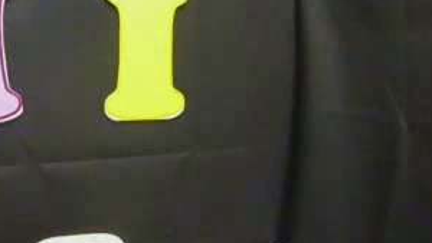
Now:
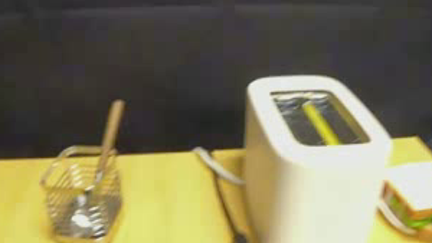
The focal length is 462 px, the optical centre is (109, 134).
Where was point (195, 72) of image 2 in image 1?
[6, 222]
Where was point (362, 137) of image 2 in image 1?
out of view
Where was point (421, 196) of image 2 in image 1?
out of view
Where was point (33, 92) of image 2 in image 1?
out of view
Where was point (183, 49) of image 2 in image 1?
out of view
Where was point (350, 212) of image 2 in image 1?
out of view
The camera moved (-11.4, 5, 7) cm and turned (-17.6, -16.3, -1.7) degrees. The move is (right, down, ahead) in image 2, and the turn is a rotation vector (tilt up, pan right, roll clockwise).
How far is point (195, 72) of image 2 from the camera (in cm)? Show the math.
Same point in image 1: (6, 222)
Lens distortion: too large to triangulate
Depth by eye ≈ 87.4 cm
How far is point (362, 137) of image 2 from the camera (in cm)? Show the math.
Same point in image 1: out of view, so can't triangulate
Depth by eye ≈ 44.7 cm
